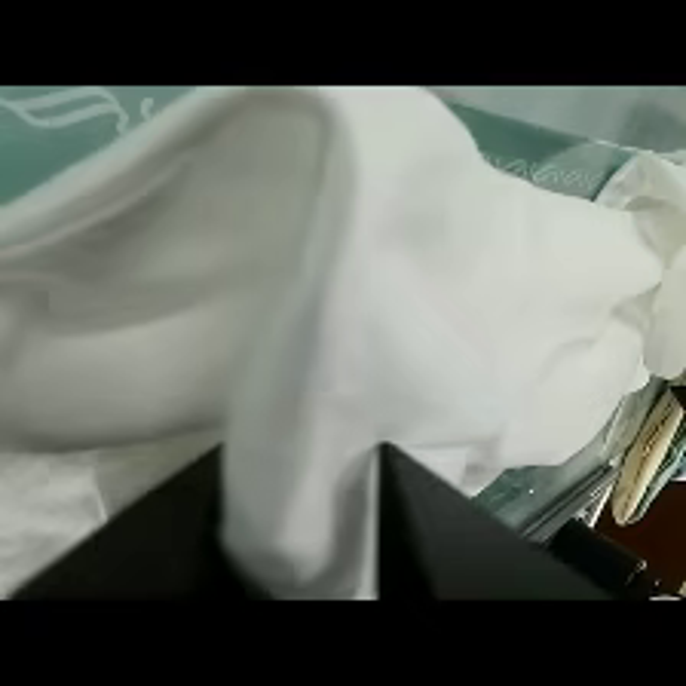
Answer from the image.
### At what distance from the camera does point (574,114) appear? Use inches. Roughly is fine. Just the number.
13

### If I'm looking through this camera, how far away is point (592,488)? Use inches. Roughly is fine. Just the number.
30

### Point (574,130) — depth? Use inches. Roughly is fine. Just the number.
14

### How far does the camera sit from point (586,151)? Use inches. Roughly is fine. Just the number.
14

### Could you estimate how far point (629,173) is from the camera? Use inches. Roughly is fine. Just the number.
16

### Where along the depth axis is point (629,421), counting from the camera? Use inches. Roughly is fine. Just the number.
32

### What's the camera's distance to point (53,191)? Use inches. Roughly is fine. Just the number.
6

